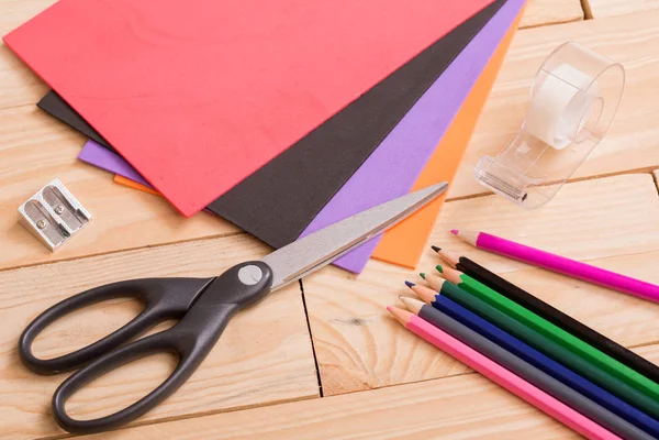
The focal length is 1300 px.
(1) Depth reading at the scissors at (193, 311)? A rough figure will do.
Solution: That's 21 inches.
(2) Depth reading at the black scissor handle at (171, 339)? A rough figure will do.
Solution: That's 21 inches.
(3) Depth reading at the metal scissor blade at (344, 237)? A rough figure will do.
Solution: That's 22 inches.
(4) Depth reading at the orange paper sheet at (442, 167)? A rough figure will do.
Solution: That's 23 inches.
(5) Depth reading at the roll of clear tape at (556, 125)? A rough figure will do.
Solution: That's 23 inches.
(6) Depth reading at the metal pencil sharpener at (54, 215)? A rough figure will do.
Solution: That's 22 inches.
